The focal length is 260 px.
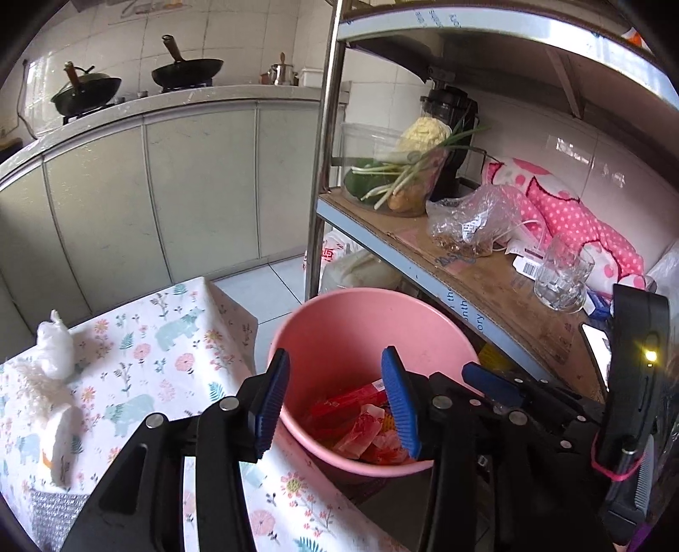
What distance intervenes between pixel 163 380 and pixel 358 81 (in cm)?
110.6

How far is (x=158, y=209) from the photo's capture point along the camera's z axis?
71.6cm

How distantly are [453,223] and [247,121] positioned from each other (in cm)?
77.6

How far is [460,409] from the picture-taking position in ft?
0.231

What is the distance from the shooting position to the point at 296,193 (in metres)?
1.025

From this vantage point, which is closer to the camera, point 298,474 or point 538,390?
point 538,390

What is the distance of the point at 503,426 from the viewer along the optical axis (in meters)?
0.062

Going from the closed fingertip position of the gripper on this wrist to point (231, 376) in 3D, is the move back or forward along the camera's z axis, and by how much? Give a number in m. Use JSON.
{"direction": "forward", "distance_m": 0.086}

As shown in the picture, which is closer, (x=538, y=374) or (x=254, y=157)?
(x=538, y=374)

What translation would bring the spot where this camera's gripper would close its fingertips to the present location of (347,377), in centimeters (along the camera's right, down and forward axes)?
(1.6, 10.2, 26.0)

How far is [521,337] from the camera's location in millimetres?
259

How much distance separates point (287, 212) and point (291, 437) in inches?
38.83

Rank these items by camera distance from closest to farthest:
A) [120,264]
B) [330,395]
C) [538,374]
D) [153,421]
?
[153,421]
[538,374]
[330,395]
[120,264]

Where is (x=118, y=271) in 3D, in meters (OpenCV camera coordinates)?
(-0.811, -0.066, 0.714)

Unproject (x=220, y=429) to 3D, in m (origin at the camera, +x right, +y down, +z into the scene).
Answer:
(-0.034, 0.041, 0.062)

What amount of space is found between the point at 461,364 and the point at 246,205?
91.6cm

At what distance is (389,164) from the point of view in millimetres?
421

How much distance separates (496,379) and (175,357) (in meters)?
0.293

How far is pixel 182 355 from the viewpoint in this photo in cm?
23.0

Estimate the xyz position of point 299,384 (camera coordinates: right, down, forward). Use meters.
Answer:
(-0.046, 0.118, 0.305)

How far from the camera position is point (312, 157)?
95.8cm

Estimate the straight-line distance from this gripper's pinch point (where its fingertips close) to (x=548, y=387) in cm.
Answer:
16.0

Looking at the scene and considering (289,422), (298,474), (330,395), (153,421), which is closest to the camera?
(153,421)

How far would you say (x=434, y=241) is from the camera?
0.391 meters

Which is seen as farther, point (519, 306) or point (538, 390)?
point (519, 306)

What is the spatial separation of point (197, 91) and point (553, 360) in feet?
3.405

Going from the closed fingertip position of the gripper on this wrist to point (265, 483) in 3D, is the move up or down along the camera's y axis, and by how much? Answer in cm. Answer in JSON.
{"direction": "down", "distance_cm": 11.1}
